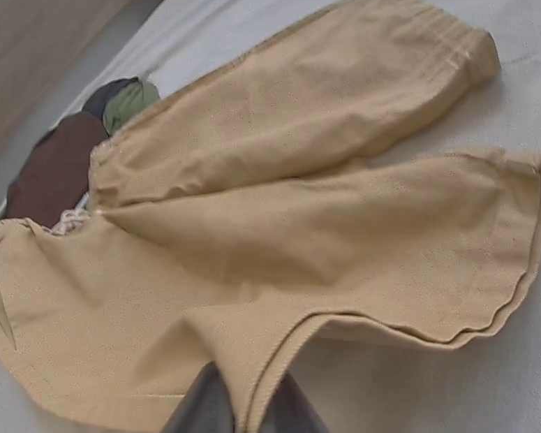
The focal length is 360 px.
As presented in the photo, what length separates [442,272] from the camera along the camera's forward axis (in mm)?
165

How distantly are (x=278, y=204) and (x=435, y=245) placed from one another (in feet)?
0.30

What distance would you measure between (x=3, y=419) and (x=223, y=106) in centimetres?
43.2

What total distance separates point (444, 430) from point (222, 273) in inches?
6.22

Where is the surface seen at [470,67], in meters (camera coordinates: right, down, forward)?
(0.125, -0.088, 0.196)

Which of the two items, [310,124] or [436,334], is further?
[310,124]

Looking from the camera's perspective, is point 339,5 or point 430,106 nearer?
point 430,106

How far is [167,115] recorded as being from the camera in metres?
0.43

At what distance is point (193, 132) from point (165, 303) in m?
0.20

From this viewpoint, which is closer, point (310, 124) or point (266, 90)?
point (310, 124)

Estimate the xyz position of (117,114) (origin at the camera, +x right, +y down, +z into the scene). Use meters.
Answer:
(-0.244, -0.161, 0.532)

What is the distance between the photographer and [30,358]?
236 mm

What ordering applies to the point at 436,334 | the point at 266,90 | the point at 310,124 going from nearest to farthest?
1. the point at 436,334
2. the point at 310,124
3. the point at 266,90

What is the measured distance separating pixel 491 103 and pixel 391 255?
11.8cm

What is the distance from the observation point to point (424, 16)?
0.27 m

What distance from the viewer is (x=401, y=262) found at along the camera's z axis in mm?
180

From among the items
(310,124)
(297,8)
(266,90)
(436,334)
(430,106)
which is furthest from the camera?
(297,8)

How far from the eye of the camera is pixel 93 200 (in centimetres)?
42.2

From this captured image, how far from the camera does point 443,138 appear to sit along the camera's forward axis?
8.32 inches

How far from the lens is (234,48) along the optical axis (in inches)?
19.13

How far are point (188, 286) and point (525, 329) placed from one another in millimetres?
204

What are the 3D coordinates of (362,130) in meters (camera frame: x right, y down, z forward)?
(0.060, -0.054, 0.228)

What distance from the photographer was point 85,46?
992 millimetres
